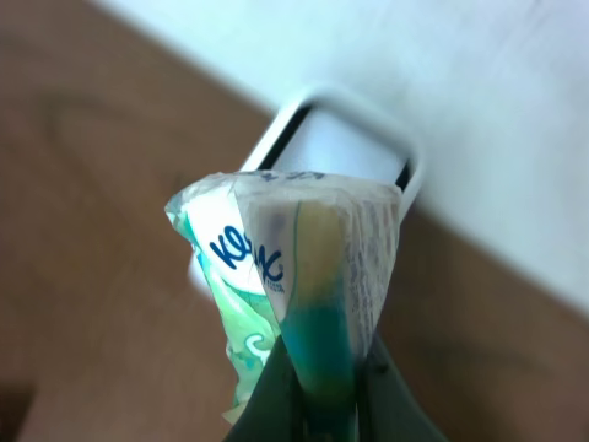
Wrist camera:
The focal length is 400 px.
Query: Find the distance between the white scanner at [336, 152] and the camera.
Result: 0.215 m
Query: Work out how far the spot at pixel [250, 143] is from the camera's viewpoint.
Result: 0.305 m
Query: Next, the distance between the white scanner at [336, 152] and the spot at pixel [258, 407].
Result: 0.168 m
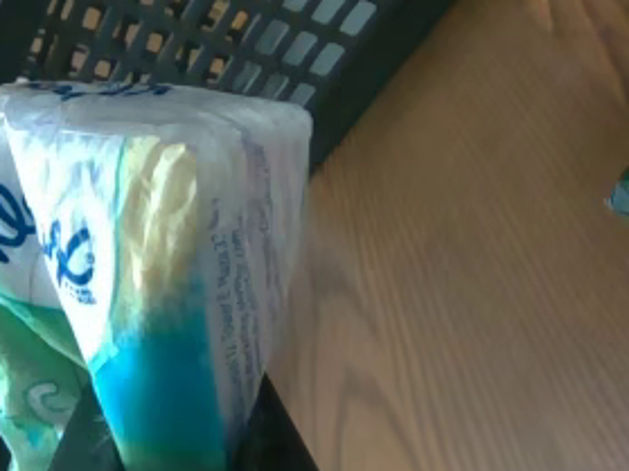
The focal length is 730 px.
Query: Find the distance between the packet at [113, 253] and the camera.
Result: 0.064 m
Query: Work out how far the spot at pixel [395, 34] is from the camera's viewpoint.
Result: 0.509 m
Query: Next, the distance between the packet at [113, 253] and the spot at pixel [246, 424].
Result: 0.027 m
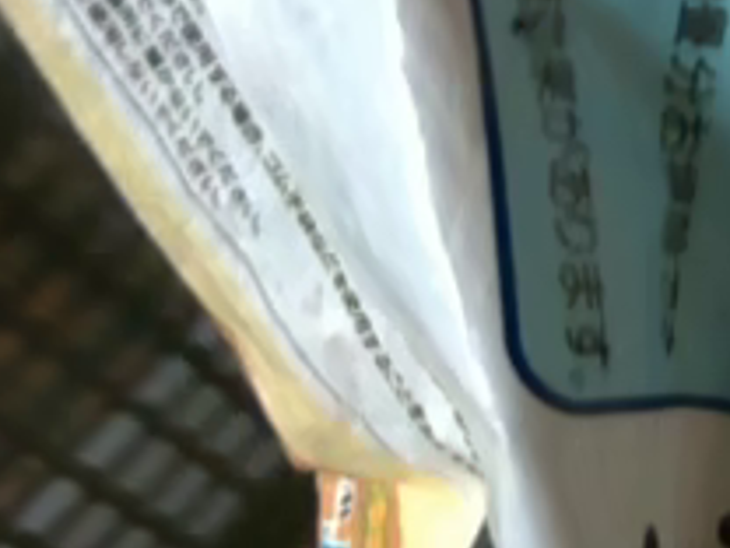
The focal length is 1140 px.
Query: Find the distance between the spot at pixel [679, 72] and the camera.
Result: 0.063 m
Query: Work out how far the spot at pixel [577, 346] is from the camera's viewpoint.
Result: 0.064 m
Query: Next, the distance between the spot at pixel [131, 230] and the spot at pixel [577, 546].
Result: 0.483 m
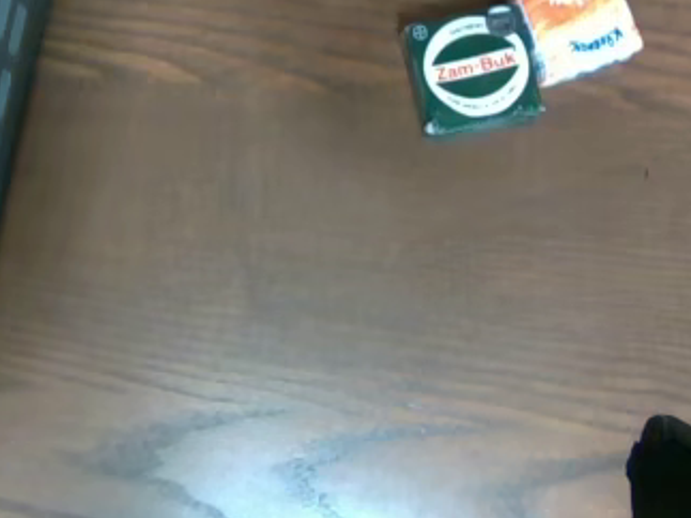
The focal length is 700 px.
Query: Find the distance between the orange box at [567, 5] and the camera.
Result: 0.373 m
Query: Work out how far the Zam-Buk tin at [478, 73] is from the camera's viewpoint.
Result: 0.374 m
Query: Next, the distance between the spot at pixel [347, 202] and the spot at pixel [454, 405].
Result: 0.126 m
